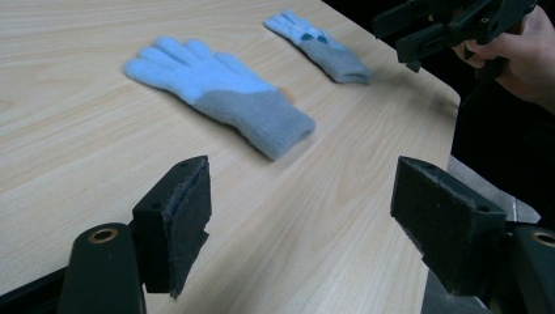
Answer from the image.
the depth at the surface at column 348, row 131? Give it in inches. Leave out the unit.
9.7
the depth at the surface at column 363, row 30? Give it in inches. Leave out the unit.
17.5
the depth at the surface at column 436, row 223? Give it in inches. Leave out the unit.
3.1
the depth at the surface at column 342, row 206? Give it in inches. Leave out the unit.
7.3
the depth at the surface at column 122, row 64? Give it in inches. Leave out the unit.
7.7
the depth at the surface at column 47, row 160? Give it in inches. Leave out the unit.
5.3
